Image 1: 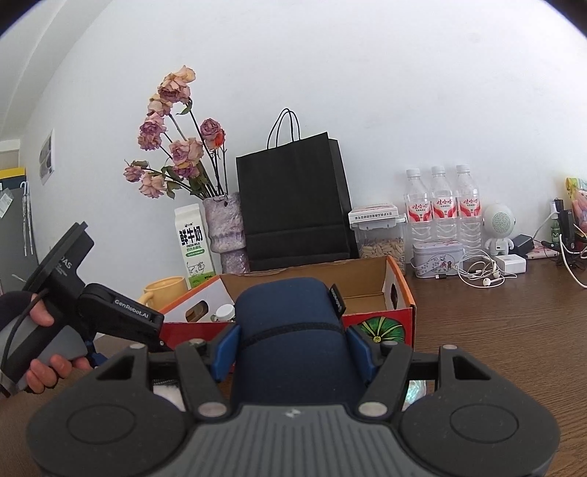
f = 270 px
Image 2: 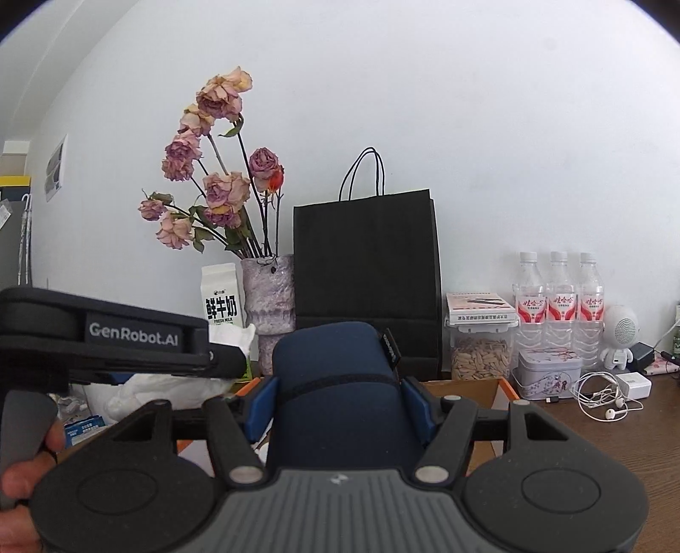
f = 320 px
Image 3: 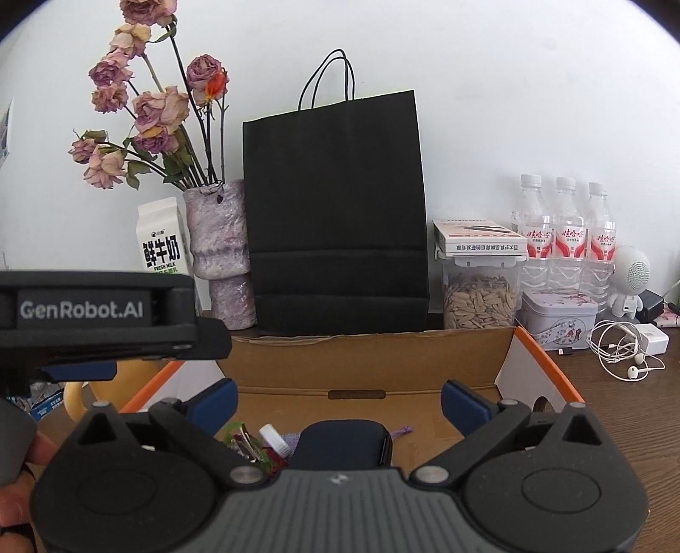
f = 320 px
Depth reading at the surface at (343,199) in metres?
0.391 m from the camera.
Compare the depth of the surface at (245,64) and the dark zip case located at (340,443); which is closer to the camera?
The nearer one is the dark zip case located at (340,443).
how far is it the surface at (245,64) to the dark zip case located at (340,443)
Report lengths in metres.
Roughly 0.624 m.
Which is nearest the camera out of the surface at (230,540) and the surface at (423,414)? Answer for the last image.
Pretty sure it's the surface at (230,540).
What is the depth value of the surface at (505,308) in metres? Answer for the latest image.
I'd say 0.370 m.
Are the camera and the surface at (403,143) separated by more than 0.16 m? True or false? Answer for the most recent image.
true
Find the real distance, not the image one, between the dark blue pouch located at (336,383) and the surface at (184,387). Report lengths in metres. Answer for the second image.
I'd say 0.098 m.
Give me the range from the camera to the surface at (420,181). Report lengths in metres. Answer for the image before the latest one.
0.562 m.
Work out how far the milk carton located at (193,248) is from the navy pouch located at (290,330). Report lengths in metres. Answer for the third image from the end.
I'd say 0.629 m.
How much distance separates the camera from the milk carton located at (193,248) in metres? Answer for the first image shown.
0.683 m, roughly.
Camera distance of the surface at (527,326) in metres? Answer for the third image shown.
0.371 m, roughly.
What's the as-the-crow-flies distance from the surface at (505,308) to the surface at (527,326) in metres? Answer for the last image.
Straight line: 0.045 m.
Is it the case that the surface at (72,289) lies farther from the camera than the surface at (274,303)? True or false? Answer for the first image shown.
true
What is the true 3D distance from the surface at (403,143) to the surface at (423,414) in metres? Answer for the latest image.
They're about 0.303 m apart.
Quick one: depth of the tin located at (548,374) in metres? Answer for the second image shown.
Close to 0.403 m.
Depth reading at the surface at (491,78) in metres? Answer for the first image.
Roughly 0.432 m.
